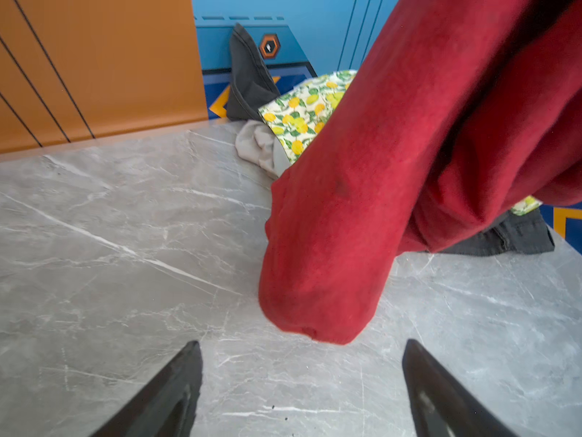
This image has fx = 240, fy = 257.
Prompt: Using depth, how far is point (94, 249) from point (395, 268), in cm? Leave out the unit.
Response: 42.0

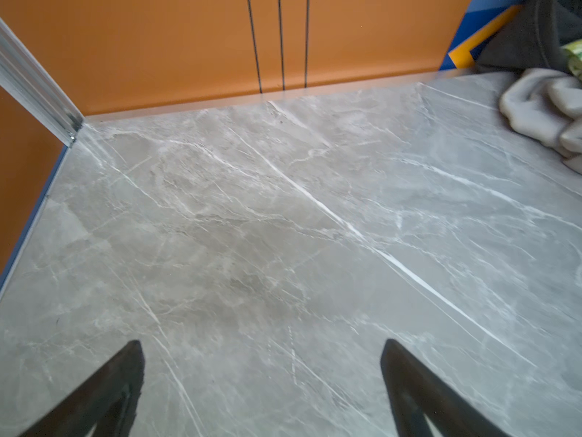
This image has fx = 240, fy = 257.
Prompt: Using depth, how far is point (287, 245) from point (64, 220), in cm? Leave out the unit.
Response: 28.3

